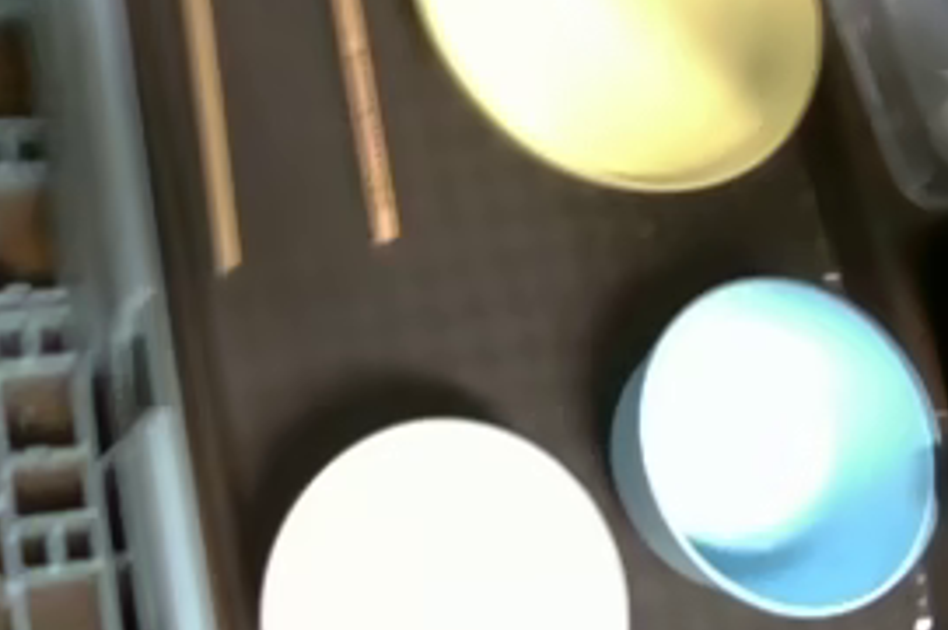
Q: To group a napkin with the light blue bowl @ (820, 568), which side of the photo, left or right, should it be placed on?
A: Right
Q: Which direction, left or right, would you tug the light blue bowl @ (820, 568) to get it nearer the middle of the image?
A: Left
